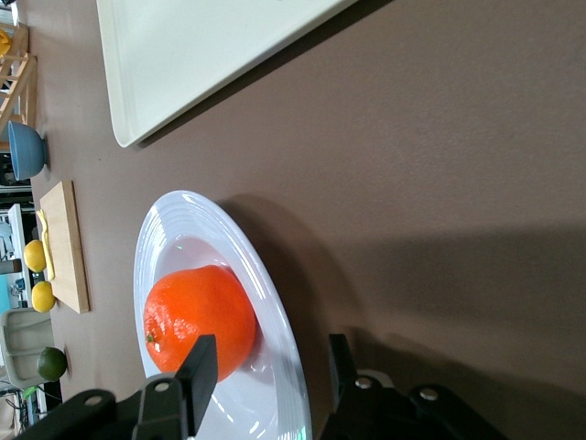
Question: Who's closer to the camera, the plate at pixel (x=183, y=229) or the spot at pixel (x=354, y=302)?
Answer: the spot at pixel (x=354, y=302)

Question: Who's closer to the camera, the spot at pixel (x=559, y=234) or the spot at pixel (x=478, y=348)?
Answer: the spot at pixel (x=559, y=234)

Question: Who's closer to the camera, the spot at pixel (x=161, y=381) or the spot at pixel (x=371, y=334)?
Answer: the spot at pixel (x=161, y=381)

Question: Please report the distance between the lens and the spot at pixel (x=512, y=291). In metres, please. A rough figure will do.
Answer: around 0.12m

Question: Depth to the spot at pixel (x=549, y=378), please. In metres, please. A rough figure will do.
Answer: around 0.11m

